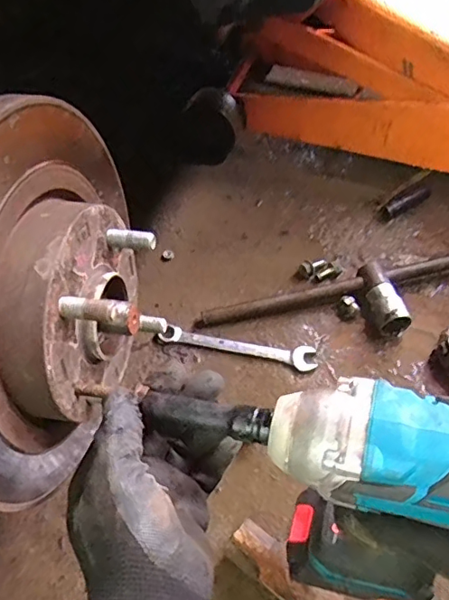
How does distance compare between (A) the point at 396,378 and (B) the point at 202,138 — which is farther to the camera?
(B) the point at 202,138

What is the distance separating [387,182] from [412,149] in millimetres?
57

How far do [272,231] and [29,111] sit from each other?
0.52 meters

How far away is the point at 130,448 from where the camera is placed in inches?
10.61

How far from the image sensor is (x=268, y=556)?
0.50 meters

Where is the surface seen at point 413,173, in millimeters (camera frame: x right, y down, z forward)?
(281, -186, 797)

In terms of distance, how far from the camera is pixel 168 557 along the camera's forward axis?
0.797 feet

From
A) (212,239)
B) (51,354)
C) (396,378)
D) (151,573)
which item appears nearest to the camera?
(151,573)

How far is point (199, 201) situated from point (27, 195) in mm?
528

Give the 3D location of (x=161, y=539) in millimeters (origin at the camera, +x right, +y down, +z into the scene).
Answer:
(-30, 113, 242)

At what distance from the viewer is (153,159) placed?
91.1 centimetres

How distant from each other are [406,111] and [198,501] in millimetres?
641

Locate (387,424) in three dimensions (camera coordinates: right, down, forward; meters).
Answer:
(0.079, 0.060, 0.249)

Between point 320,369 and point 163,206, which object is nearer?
point 320,369

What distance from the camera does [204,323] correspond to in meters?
0.69

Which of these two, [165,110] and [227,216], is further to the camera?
[165,110]

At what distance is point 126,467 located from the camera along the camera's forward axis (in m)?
0.26

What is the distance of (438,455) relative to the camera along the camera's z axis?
238 millimetres

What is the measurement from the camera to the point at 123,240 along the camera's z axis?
34.5 centimetres

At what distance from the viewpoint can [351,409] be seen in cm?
26.0

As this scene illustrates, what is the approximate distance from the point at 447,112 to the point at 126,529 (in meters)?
0.70

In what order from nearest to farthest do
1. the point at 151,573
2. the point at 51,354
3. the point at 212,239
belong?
the point at 151,573 → the point at 51,354 → the point at 212,239

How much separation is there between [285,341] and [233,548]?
0.27 meters
